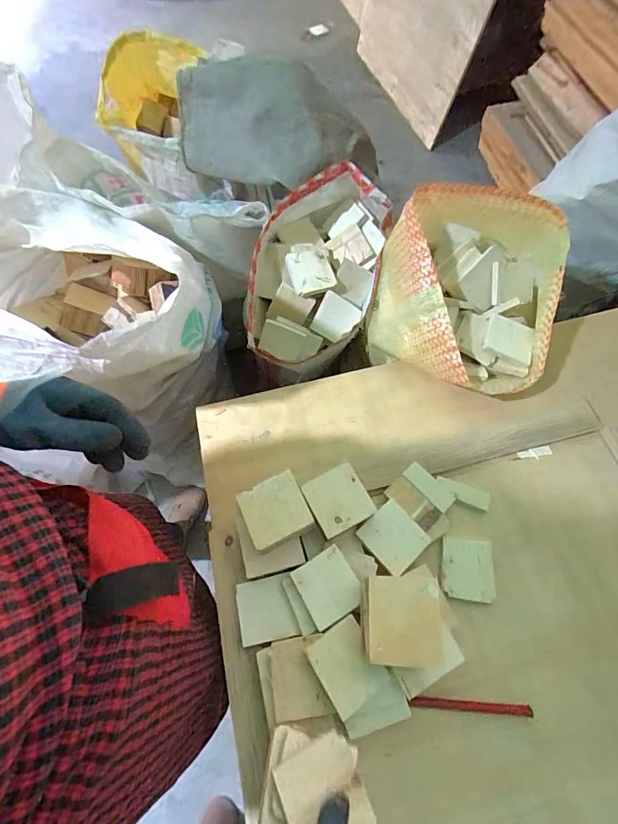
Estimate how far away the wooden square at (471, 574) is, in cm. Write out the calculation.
Edge pixels: (468, 539), (468, 602)
Actual size ≈ 9.5 cm
Apparent size = 602 - 539 = 63 px
Focal length ≈ 390 px
Depth = focal length × actual size / apparent size = 390 × 9.5 / 63 = 58.8 cm
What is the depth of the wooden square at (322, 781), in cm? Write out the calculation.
Edge pixels: (273, 769), (376, 823)
Actual size ≈ 12.4 cm
Apparent size = √((376 - 273)² + (823 - 769)²) = 116 px
Depth = focal length × actual size / apparent size = 390 × 12.4 / 116 = 41.7 cm
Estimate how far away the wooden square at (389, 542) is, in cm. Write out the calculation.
Edge pixels: (371, 516), (415, 561)
Actual size ≈ 9.6 cm
Apparent size = √((415 - 371)² + (561 - 516)²) = 63 px
Depth = focal length × actual size / apparent size = 390 × 9.6 / 63 = 59.4 cm
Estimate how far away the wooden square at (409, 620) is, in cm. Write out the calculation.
Edge pixels: (413, 571), (413, 668)
Actual size ≈ 11.4 cm
Apparent size = 668 - 571 = 97 px
Depth = focal length × actual size / apparent size = 390 × 11.4 / 97 = 45.8 cm
